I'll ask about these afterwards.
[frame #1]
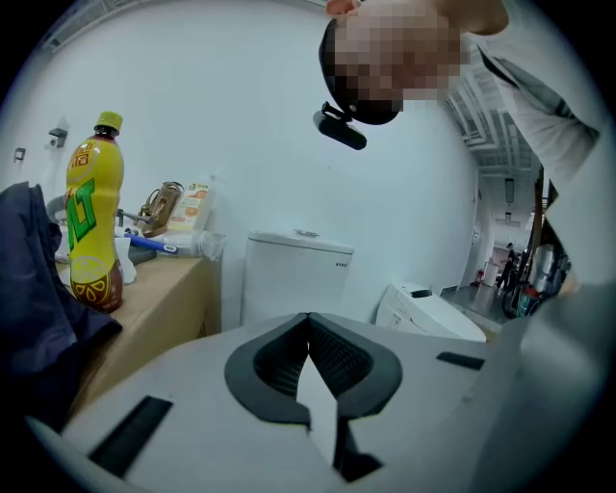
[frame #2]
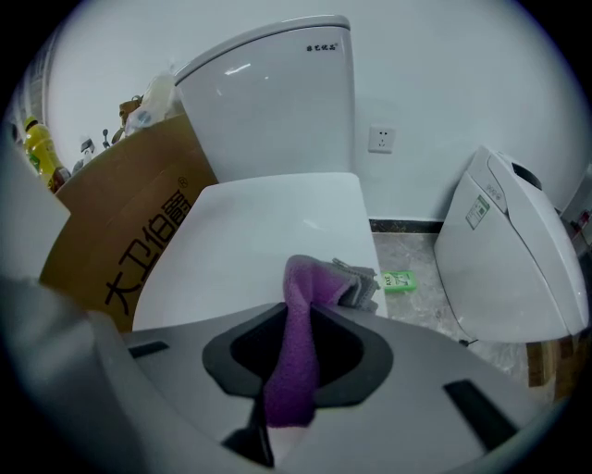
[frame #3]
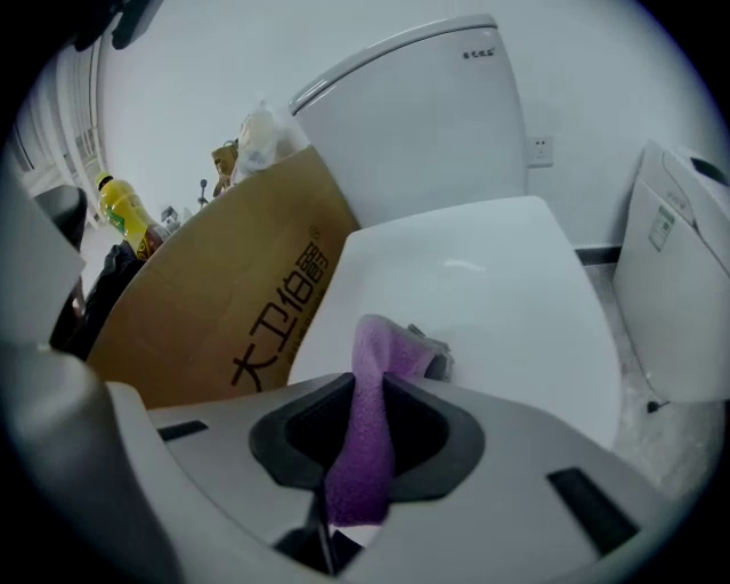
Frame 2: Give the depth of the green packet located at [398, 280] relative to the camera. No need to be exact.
Depth: 462 millimetres.
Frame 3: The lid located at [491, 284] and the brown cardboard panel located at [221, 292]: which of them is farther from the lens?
The brown cardboard panel is farther.
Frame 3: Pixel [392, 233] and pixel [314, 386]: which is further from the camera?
I think pixel [392, 233].
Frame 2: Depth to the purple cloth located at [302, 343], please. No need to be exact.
I'd say 86 millimetres.
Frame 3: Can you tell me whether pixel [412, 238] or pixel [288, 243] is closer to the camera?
Closer: pixel [412, 238]
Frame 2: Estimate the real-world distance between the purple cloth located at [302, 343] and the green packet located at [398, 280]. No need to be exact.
Just about 547 millimetres.
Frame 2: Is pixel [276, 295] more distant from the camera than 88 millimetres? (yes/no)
Yes
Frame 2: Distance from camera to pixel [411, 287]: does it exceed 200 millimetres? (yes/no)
Yes
